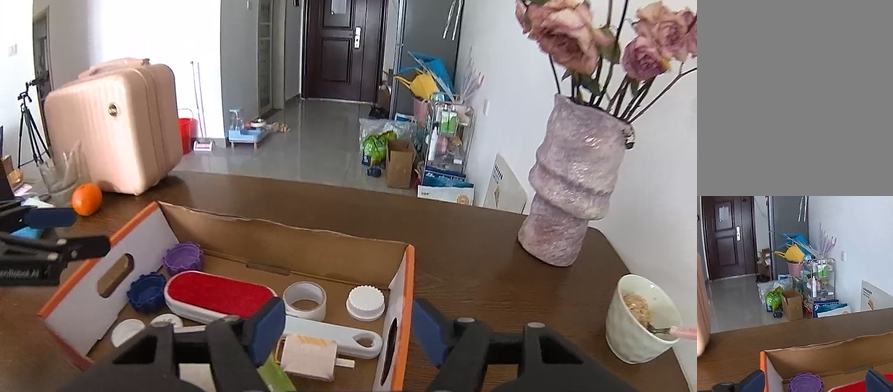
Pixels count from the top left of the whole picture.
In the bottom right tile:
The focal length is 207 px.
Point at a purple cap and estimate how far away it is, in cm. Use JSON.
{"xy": [804, 387], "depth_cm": 30.0}
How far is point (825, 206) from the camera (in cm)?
203.9
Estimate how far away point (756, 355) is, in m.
0.416
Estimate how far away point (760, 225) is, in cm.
404.5
